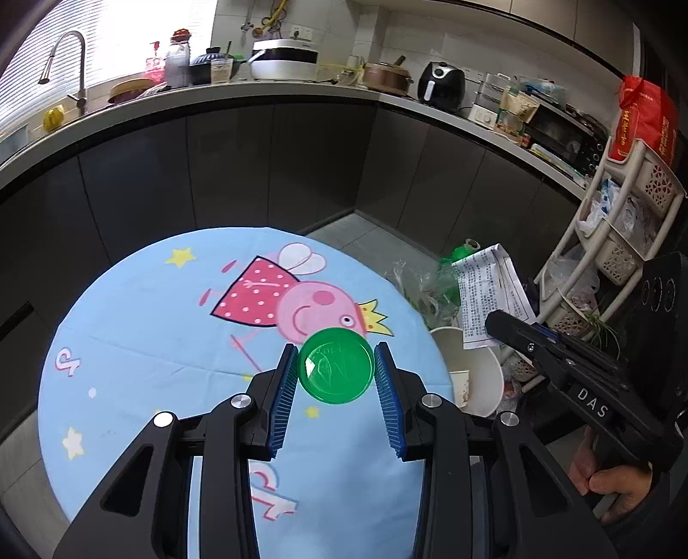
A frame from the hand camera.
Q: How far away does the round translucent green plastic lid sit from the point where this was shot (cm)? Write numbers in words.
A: Twelve centimetres.
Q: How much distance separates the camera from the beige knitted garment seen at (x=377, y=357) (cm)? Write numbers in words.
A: Not in view.
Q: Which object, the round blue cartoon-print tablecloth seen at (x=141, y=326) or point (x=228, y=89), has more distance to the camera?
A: Point (x=228, y=89).
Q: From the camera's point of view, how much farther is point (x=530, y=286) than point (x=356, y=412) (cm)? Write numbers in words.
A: Sixty-one centimetres.
